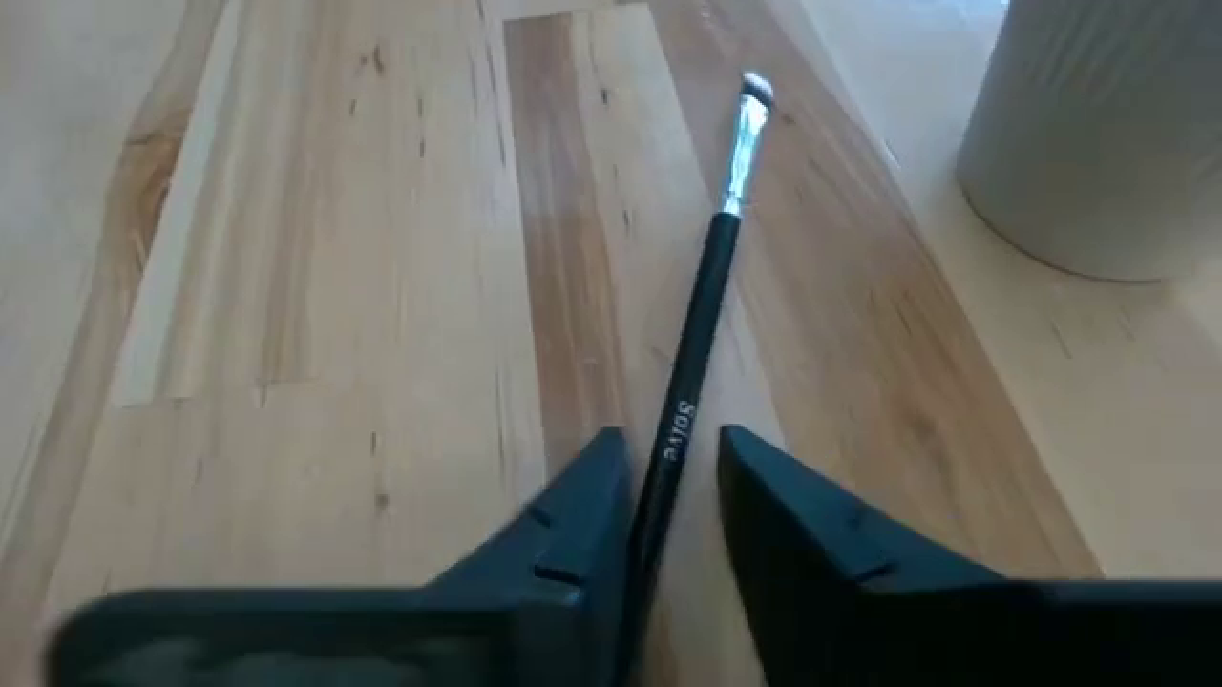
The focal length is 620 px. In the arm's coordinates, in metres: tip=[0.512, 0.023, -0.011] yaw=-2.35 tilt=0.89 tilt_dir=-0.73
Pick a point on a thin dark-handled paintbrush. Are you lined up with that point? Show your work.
Thin dark-handled paintbrush: pixel (697, 327)
Spot straight below the gripper: (681, 447)
Gap right in the image ≈ 0.004 m
Gap up in the image ≈ 0.018 m
Image right, in the arm's axes = (cos(yaw), sin(yaw)) = (cos(-2.35), sin(-2.35)) = (-0.703, -0.711)
Image up, in the arm's axes = (-sin(yaw), cos(yaw)) = (0.711, -0.703)
Move = gap right × image right + gap up × image up = 0.004 × (-0.703, -0.711) + 0.018 × (0.711, -0.703) = (0.010, -0.015) m
Target = tip + move = (0.512, 0.023) + (0.010, -0.015) = (0.522, 0.008) m
Length of the move = √(0.010² + (-0.015)²) = 0.018 m
Lined up (within 0.02 m)? 0.018 < 0.02, so yes
